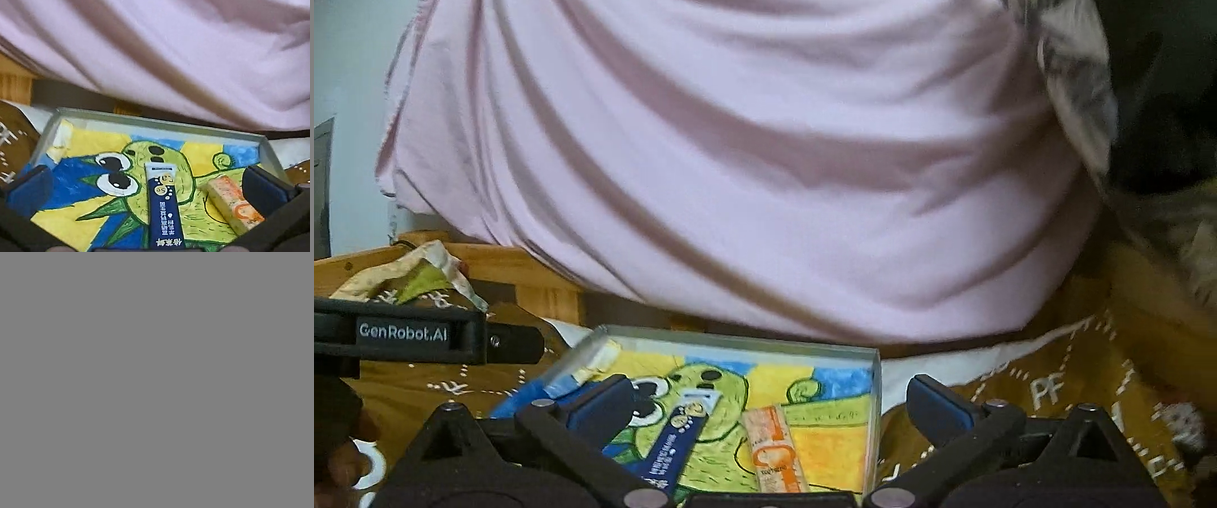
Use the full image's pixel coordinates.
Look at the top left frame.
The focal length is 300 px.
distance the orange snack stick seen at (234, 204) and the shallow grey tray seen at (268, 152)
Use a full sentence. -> distance from the orange snack stick seen at (234, 204) to the shallow grey tray seen at (268, 152) is roughly 15 centimeters
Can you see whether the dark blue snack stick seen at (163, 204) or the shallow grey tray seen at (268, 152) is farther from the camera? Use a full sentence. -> When the dark blue snack stick seen at (163, 204) and the shallow grey tray seen at (268, 152) are compared by camera distance, the farther is the shallow grey tray.
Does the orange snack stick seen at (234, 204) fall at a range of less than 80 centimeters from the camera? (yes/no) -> yes
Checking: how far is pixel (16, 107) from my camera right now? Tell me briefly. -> Looking through the camera, pixel (16, 107) is about 40 centimeters away.
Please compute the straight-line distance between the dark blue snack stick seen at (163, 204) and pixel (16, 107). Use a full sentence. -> The dark blue snack stick seen at (163, 204) and pixel (16, 107) sit about 25 centimeters from each other.
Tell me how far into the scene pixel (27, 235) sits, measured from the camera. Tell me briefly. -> Pixel (27, 235) has a depth from the camera of 7 centimeters.
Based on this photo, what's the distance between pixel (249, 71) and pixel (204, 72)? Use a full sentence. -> Taking depth into account, pixel (249, 71) and pixel (204, 72) are 9 centimeters apart.
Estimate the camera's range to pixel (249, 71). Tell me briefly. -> Pixel (249, 71) has a depth from the camera of 49 centimeters.
